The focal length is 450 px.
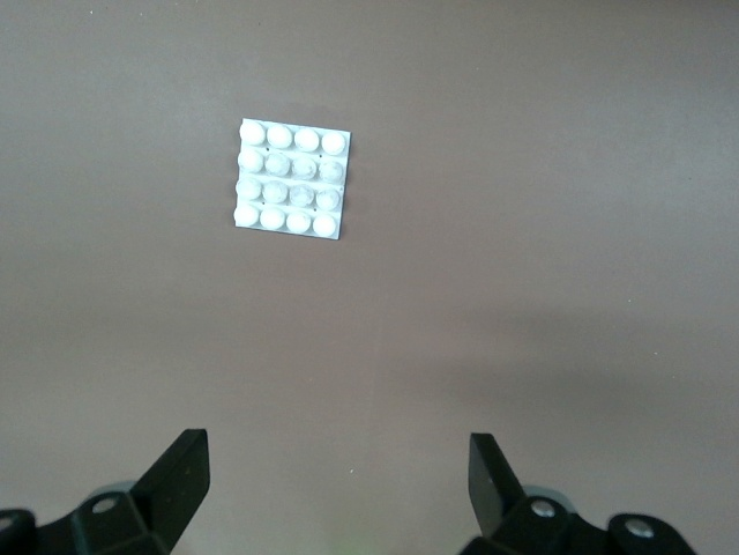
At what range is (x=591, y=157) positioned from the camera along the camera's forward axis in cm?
52.5

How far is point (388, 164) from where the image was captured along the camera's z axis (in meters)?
0.536

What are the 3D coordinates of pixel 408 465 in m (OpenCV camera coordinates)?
(0.049, 0.255, 0.611)

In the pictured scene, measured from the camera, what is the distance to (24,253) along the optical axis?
0.573 metres

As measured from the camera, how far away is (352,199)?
21.48 inches

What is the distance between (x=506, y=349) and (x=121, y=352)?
0.509 m

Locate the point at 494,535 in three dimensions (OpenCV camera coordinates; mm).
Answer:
(24, 51, 89)

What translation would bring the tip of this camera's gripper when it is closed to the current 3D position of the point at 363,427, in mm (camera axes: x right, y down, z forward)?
(-2, 140, 439)

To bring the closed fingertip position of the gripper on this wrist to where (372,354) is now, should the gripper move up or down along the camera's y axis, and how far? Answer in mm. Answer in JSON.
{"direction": "down", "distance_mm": 38}

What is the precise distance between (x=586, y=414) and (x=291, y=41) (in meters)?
0.594

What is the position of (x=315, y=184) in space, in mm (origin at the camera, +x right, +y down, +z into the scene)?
(-68, -114, 538)

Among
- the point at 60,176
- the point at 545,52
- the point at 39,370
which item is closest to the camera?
the point at 545,52

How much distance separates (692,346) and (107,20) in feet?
2.674

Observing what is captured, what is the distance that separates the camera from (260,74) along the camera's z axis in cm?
52.1

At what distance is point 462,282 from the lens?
1.836ft

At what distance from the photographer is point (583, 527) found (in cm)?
10.6

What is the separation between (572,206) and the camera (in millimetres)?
536

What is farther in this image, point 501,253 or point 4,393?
point 4,393

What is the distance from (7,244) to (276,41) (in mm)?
432

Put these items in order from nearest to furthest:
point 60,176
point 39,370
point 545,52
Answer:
point 545,52, point 60,176, point 39,370

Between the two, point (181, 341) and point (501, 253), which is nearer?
point (501, 253)

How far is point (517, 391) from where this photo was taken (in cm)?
58.4

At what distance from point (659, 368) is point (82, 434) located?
2.578 feet

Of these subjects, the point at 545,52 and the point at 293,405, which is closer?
the point at 545,52

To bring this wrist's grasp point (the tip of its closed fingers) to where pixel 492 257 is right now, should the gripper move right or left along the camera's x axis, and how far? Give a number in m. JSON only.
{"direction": "right", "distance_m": 0.159}

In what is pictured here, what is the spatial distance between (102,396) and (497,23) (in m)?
0.689

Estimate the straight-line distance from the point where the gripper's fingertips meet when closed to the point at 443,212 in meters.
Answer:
0.417
